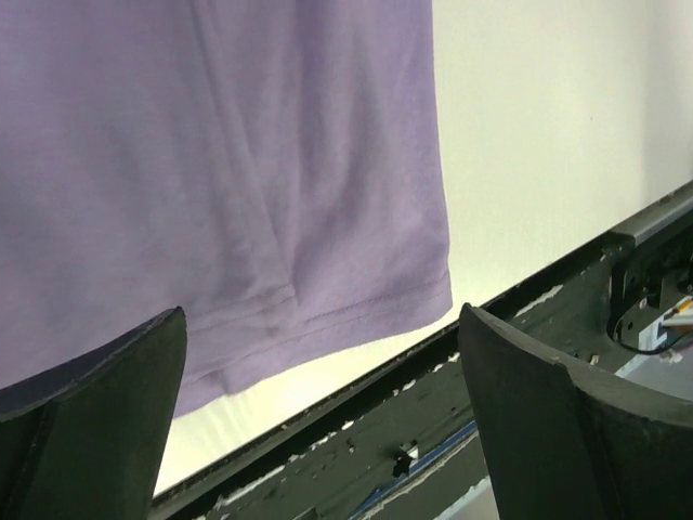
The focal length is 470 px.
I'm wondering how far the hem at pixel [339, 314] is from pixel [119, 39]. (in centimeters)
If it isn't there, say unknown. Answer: 13.8
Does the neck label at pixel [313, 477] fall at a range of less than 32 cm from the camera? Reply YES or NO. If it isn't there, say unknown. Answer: unknown
